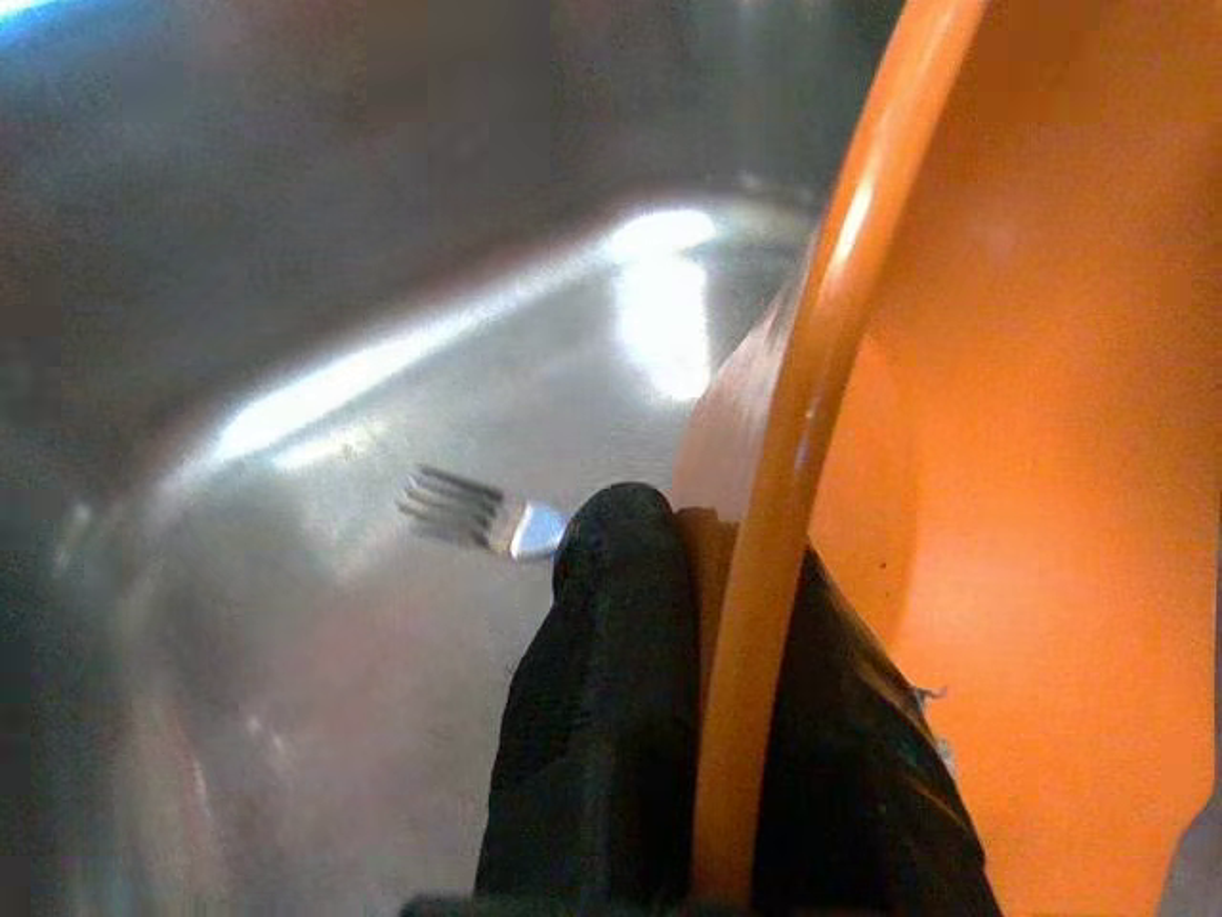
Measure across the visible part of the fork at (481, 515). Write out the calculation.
Actual span ~ 2.4 cm
Opposite edges: (471, 547), (491, 485)
Span in the image = sqrt((491 - 471)**2 + (547 - 485)**2) = 65 px
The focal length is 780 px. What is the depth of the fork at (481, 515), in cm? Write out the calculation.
Distance = focal length * actual span / span in the image = 780 * 2.4 / 65 = 28.8 cm
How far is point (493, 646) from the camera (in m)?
0.248
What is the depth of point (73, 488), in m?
0.236
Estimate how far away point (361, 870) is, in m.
0.213
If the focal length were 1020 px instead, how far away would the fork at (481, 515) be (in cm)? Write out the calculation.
Distance = focal length * actual span / span in the image = 1020 * 2.4 / 65 = 37.7 cm
